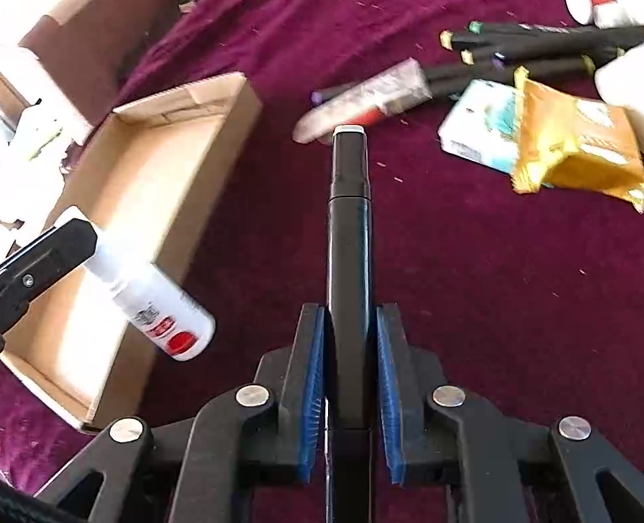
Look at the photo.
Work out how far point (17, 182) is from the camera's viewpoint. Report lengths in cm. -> 172.8 centimetres
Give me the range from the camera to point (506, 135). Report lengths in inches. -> 7.9 inches
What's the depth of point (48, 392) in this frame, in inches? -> 10.0 inches
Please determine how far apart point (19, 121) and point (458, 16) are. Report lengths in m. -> 3.395 metres
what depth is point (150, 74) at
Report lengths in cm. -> 46.4 centimetres
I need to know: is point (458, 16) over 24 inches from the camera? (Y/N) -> N
